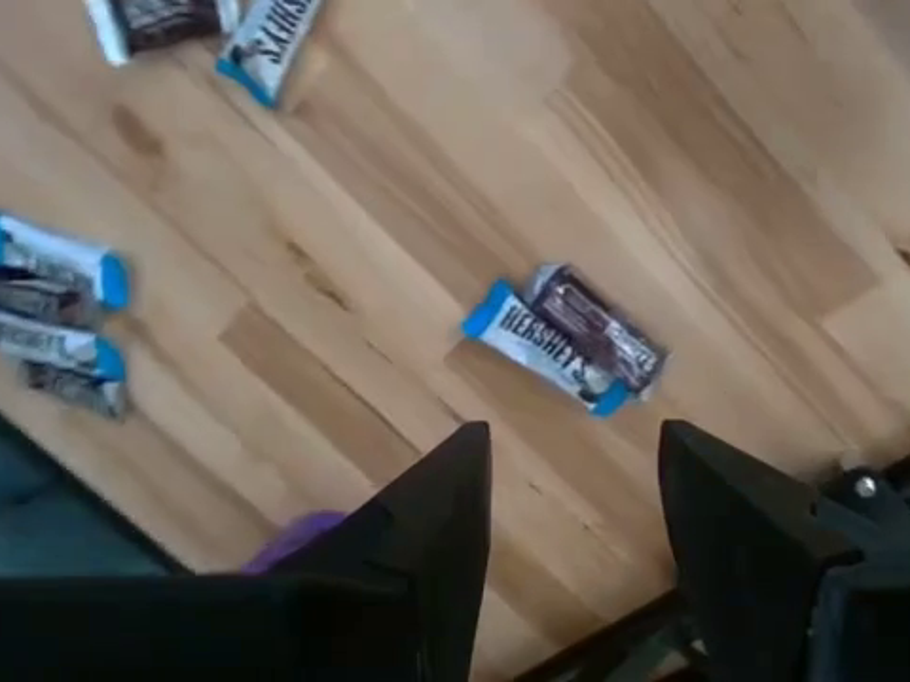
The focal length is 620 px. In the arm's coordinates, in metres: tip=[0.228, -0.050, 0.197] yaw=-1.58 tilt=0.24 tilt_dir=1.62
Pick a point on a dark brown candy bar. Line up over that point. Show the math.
Dark brown candy bar: at (617, 347)
Where the gripper would land: (649, 226)
Gap right in the picture ~ -0.011 m
Gap up in the picture ~ -0.059 m
Picture right, in the arm's axes = (cos(yaw), sin(yaw)) = (cos(-1.58), sin(-1.58)) = (-0.009, -1.000)
Picture up, in the arm's axes = (-sin(yaw), cos(yaw)) = (1.000, -0.009)
Move = gap right * picture right + gap up * picture up = -0.011 * (-0.009, -1.000) + (-0.059) * (1.000, -0.009) = (-0.059, 0.012) m
Goal = tip + move = (0.228, -0.050) + (-0.059, 0.012) = (0.169, -0.038) m
Distance to move = sqrt((-0.059)**2 + 0.012**2) = 0.060 m
Lined up already (within 0.02 m)? 0.060 >= 0.02, so no
